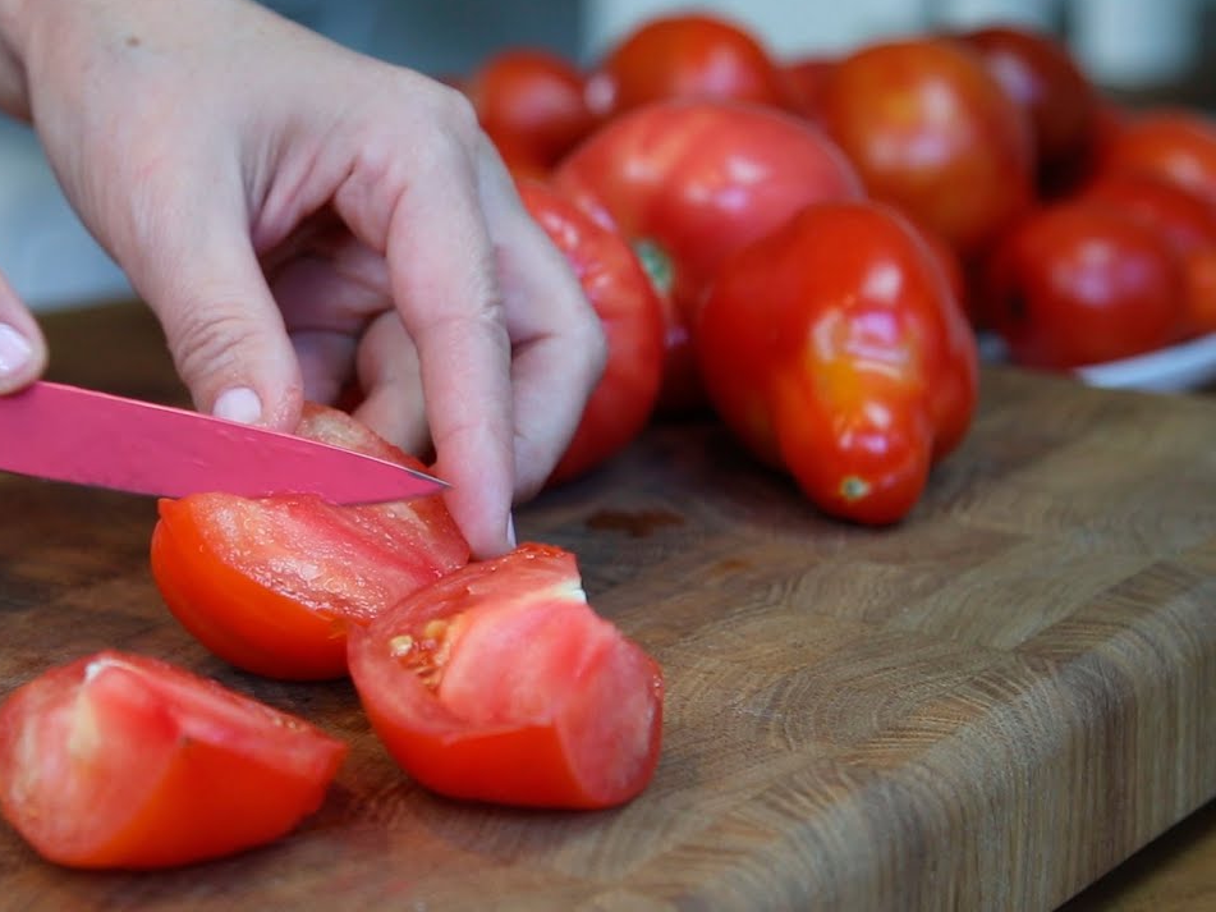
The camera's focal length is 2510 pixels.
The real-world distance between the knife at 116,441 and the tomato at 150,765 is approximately 8.7 cm.
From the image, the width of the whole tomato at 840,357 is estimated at 6.6 cm.
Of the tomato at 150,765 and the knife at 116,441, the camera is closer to the tomato.
